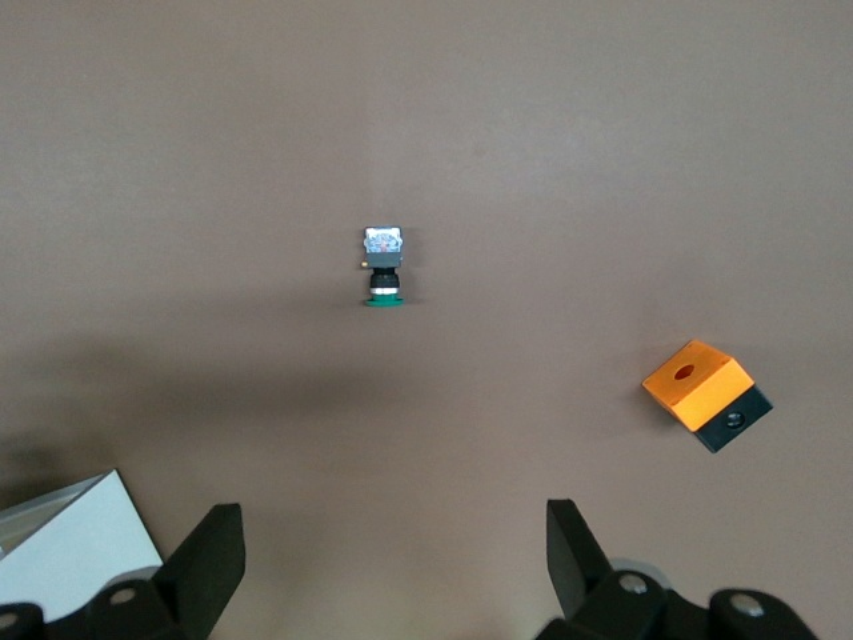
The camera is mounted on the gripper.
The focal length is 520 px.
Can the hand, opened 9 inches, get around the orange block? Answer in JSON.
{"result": true}
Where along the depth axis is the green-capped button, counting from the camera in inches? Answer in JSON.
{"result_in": 20.0}
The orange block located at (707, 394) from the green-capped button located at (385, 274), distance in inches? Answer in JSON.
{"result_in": 12.7}
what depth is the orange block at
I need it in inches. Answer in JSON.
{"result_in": 18.7}
